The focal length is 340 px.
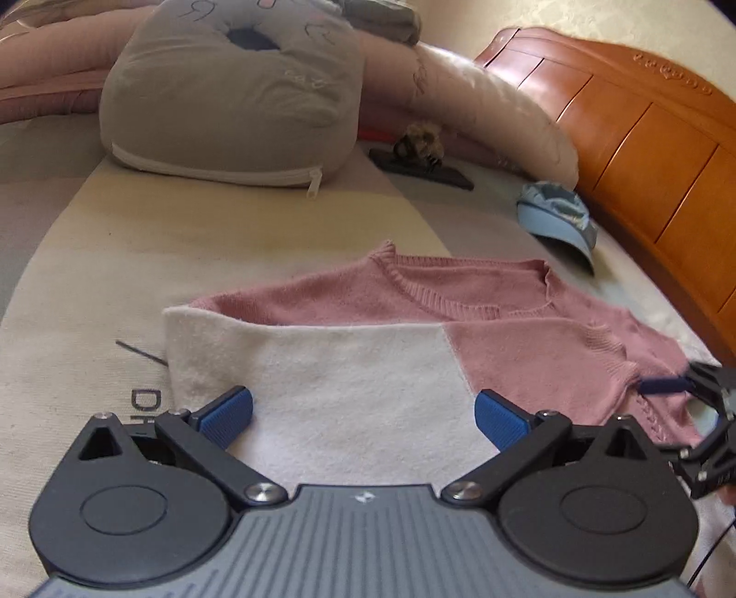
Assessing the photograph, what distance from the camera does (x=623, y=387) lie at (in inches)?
9.94

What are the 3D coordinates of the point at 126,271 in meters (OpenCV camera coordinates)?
(-0.150, -0.025, 0.176)

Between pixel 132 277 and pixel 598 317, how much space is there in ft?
1.459

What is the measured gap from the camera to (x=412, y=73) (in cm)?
47.7

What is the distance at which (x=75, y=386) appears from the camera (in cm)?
11.3

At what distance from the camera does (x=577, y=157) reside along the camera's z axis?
75.1cm

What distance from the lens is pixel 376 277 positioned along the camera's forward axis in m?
0.239

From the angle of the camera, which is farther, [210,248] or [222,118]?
[222,118]

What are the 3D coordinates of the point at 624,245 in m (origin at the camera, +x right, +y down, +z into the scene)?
(0.701, -0.174, 0.718)

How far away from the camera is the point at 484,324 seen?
249 mm

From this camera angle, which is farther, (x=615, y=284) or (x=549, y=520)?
(x=615, y=284)

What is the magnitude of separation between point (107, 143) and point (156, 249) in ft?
0.577

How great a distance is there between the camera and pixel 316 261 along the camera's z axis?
0.245 m

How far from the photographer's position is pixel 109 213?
0.208m

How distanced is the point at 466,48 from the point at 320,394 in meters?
2.052

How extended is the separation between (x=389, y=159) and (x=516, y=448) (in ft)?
1.533

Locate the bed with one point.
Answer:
(69, 285)

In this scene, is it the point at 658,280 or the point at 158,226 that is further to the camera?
the point at 658,280
